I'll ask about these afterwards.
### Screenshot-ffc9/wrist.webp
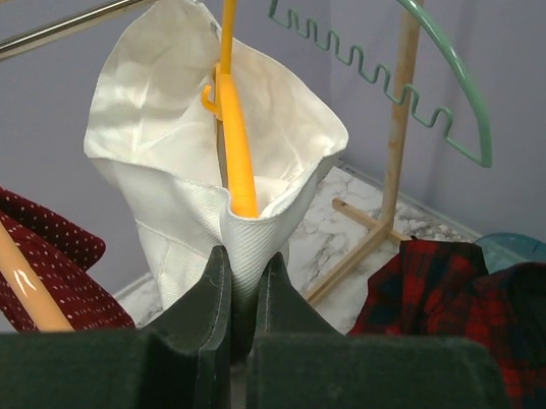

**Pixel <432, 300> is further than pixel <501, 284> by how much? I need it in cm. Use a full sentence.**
Relative to pixel <501, 284>, pixel <432, 300> is further back by 8.3 cm.

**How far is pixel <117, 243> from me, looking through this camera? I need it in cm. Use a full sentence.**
The camera sees pixel <117, 243> at a depth of 74.1 cm.

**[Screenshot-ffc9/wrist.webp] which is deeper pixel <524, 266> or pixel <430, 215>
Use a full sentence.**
Between pixel <524, 266> and pixel <430, 215>, the greater distance from the camera belongs to pixel <430, 215>.

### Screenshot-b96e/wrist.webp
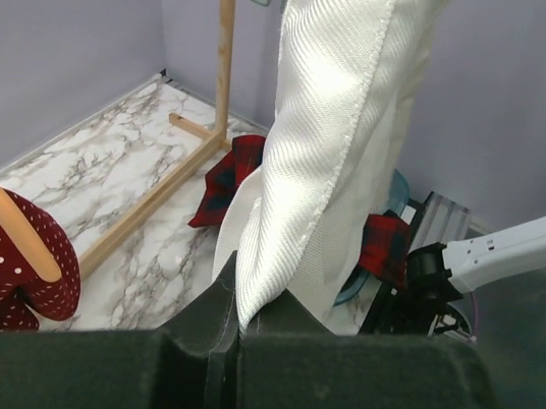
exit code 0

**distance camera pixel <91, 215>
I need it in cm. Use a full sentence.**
The z-distance from the camera to pixel <91, 215> is 72.4 cm.

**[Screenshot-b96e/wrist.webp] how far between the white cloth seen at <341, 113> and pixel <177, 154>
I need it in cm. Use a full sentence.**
From the white cloth seen at <341, 113> to pixel <177, 154> it is 79.5 cm.

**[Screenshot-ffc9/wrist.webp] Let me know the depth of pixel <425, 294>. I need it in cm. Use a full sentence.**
Relative to the camera, pixel <425, 294> sits at a depth of 57.2 cm.

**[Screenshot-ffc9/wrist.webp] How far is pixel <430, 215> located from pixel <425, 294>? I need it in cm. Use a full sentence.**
From pixel <430, 215> to pixel <425, 294> it is 32.9 cm.

